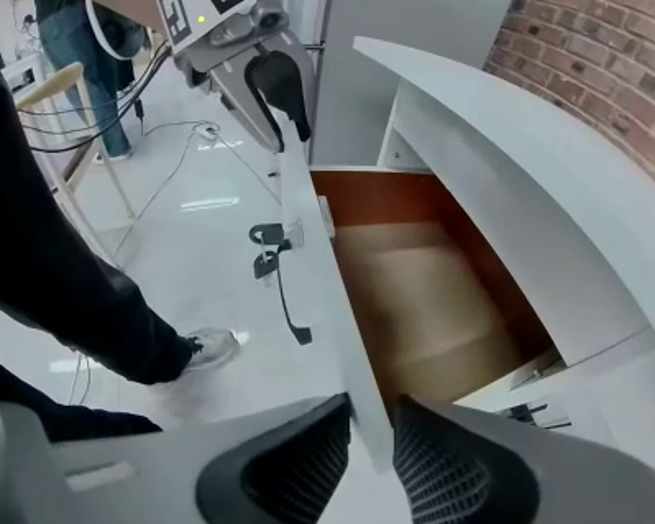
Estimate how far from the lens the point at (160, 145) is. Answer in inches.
53.3
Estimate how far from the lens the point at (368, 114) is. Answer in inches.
24.3
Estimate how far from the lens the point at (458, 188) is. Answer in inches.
7.3
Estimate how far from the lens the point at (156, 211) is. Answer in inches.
40.7
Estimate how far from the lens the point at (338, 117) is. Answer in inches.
24.1
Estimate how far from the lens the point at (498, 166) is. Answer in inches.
5.6
